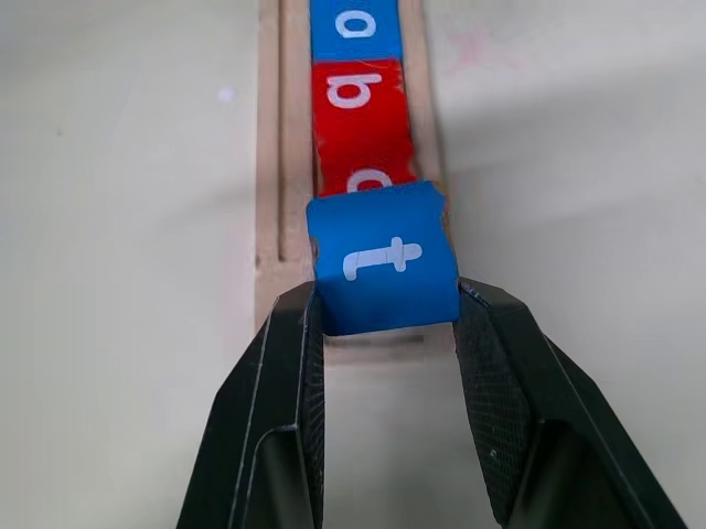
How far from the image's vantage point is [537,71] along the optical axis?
0.18 meters

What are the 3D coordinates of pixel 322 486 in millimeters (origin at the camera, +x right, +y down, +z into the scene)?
(-5, 40, 77)

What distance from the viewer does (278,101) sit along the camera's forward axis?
6.56 inches

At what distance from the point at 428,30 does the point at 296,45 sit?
0.189 ft

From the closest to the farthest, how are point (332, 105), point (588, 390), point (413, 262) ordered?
point (588, 390) → point (413, 262) → point (332, 105)

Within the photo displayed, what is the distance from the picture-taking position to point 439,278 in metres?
0.09

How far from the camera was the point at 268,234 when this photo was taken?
15.6 centimetres

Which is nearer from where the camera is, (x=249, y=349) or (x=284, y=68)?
(x=249, y=349)

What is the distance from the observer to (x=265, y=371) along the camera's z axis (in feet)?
0.22

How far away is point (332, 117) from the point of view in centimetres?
14.8

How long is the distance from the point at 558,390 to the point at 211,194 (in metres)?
0.14

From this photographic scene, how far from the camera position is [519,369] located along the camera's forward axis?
2.54 inches

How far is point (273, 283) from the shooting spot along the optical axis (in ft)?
0.50

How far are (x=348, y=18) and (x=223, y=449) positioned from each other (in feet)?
0.49

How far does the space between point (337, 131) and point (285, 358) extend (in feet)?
0.32

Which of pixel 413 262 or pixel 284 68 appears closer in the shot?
pixel 413 262

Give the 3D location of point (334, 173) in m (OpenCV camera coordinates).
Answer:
(-0.004, -0.029, 0.142)

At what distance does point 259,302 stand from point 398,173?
64 millimetres

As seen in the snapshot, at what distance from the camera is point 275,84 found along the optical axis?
16.9 centimetres

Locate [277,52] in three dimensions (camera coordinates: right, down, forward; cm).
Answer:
(-2.8, -8.4, 17.2)

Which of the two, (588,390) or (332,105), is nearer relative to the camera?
(588,390)

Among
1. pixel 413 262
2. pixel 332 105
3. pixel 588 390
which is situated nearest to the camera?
pixel 588 390
